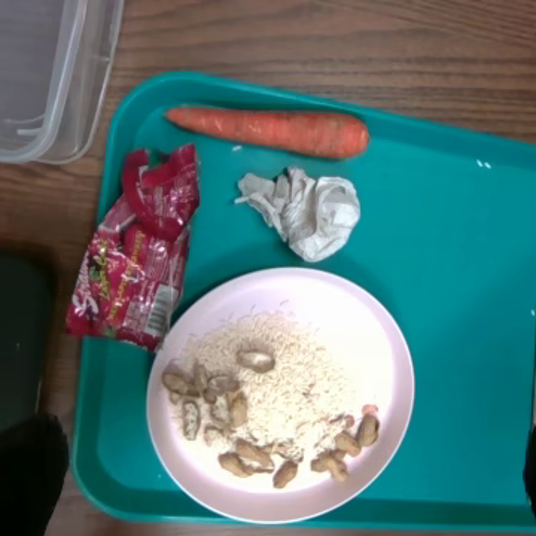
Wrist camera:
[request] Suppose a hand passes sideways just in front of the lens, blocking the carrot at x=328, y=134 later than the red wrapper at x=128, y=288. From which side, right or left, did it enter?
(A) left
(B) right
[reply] A
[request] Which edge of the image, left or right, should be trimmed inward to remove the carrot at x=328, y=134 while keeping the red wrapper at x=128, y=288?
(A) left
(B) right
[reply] B
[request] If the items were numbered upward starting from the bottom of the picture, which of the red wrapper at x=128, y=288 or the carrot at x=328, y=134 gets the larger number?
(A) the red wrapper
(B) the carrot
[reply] B
